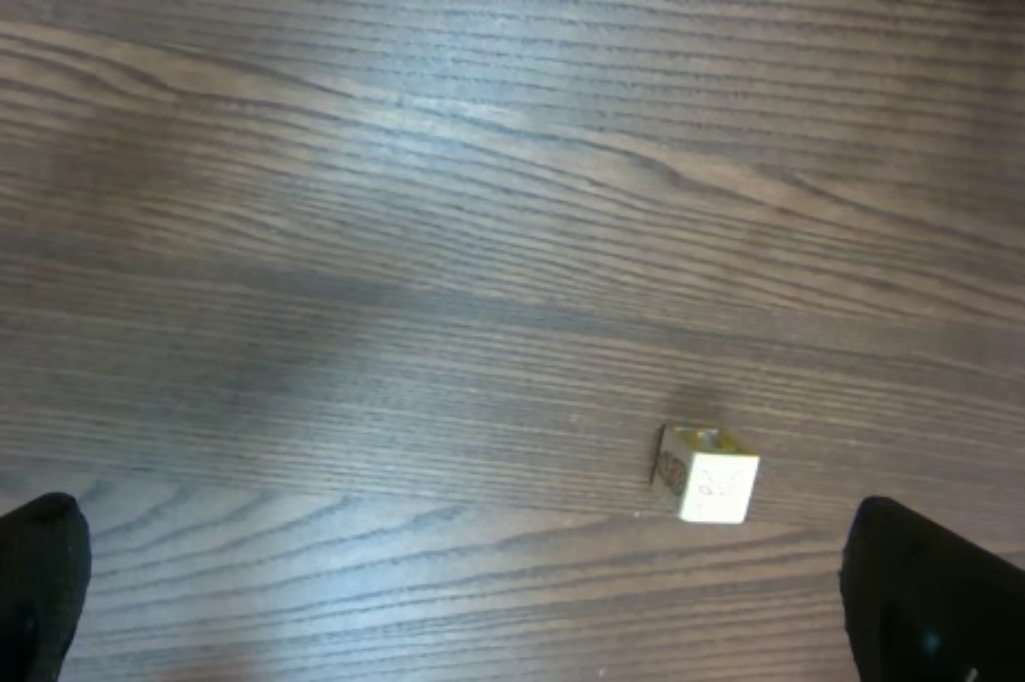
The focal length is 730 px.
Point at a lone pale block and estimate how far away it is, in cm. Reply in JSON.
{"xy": [709, 482], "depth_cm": 29.6}
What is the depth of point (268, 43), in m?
0.254
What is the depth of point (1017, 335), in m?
0.349
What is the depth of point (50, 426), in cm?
26.7
